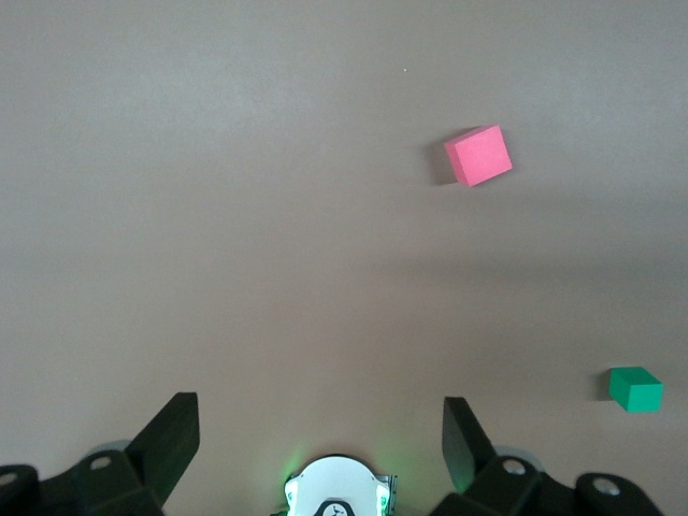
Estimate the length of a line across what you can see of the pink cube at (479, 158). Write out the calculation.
Real size ≈ 6.4 cm
Edges: (470, 132), (487, 179)
Size in pixels = √((487 - 470)² + (179 - 132)²) = 50 px
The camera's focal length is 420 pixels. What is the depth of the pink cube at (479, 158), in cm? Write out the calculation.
Depth = focal length × real size / size in pixels = 420 × 6.4 / 50 = 53.8 cm
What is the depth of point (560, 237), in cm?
61.7
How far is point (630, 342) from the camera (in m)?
0.67
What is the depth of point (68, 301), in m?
0.66
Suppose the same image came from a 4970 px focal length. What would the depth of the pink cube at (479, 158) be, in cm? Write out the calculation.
Depth = focal length × real size / size in pixels = 4970 × 6.4 / 50 = 636.2 cm
